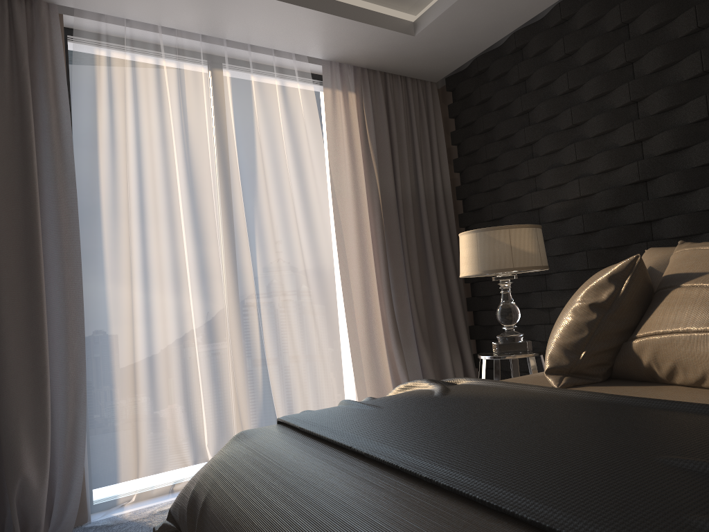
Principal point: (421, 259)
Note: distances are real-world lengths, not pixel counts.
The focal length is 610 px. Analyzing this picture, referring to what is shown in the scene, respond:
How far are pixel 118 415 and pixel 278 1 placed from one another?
7.27 ft

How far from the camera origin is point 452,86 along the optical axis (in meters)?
4.36

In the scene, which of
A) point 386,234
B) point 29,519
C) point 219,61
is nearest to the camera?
point 29,519

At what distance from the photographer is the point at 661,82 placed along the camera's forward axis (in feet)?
9.46

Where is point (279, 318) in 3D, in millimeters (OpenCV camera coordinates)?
(-829, 340, 3551)

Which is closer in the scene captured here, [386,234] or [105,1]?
[105,1]

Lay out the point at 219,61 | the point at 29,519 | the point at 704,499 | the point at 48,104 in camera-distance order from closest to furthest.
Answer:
the point at 704,499 < the point at 29,519 < the point at 48,104 < the point at 219,61

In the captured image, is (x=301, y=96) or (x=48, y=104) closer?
(x=48, y=104)

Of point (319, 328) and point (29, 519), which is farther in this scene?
point (319, 328)

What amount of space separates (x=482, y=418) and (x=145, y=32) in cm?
292

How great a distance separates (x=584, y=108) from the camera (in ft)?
10.8

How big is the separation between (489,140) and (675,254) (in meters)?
2.33

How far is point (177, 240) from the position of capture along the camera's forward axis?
3.20 meters

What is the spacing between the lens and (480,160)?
412cm

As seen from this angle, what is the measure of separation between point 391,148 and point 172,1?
65.3 inches

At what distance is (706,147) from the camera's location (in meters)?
2.67

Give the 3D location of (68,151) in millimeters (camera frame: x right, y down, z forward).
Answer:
(-1691, -521, 2922)

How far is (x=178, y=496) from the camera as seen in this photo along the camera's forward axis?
1.82 m

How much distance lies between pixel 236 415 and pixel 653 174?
8.16ft

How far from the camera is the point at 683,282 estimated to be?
1.69 metres

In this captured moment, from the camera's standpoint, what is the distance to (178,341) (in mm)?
3189

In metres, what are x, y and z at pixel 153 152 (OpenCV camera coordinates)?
(-1.41, -0.57, 3.21)

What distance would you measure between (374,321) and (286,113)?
4.60 feet
